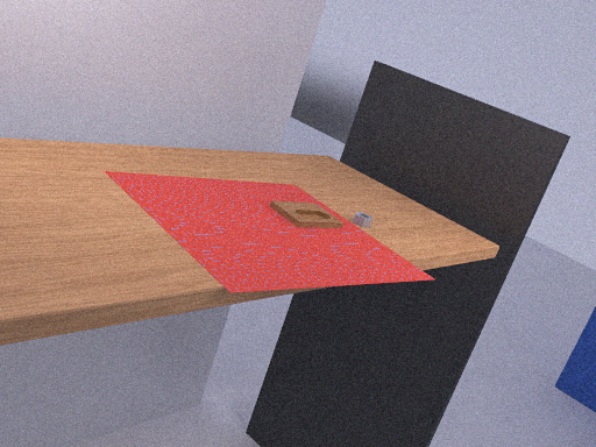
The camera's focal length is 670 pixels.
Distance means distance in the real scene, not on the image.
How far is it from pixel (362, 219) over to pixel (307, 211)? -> 111 millimeters
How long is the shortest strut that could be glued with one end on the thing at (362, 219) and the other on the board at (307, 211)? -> 54 millimeters
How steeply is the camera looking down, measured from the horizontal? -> 18 deg
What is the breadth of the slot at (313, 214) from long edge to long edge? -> 36 millimeters
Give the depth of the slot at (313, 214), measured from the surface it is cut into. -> 8 millimeters
